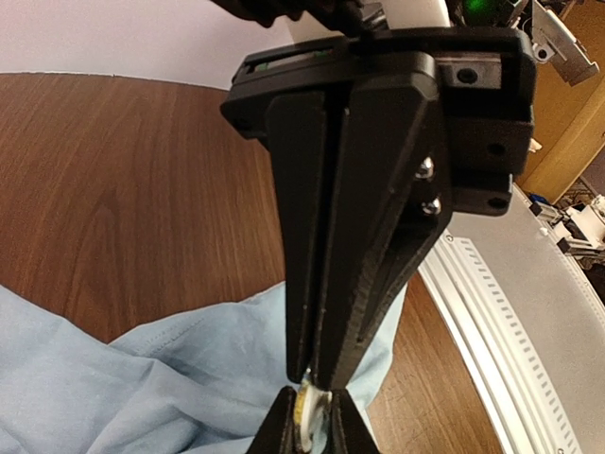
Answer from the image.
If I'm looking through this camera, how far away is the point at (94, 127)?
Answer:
25.9 centimeters.
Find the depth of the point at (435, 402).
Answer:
20.4 centimeters.
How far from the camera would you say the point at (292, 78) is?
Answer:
8.4 centimeters.
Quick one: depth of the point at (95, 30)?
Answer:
29.7 centimeters.
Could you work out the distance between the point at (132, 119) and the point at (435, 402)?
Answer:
38.8 centimeters.
